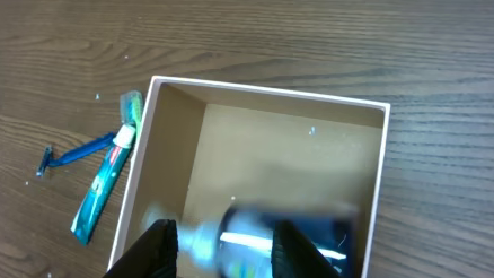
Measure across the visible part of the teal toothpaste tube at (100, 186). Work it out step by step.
Physical span: about 14.7 cm
Opposite edges: (77, 237), (129, 126)
Apparent span = sqrt((129 - 77)^2 + (237 - 126)^2) = 123 px
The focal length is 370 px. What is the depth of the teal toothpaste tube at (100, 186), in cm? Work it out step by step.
Distance = focal length * physical span / apparent span = 370 * 14.7 / 123 = 44.2 cm
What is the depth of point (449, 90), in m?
0.309
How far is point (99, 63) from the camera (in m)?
0.477
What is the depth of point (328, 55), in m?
0.357
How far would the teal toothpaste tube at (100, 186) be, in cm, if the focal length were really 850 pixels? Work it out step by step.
Distance = focal length * physical span / apparent span = 850 * 14.7 / 123 = 101.6 cm
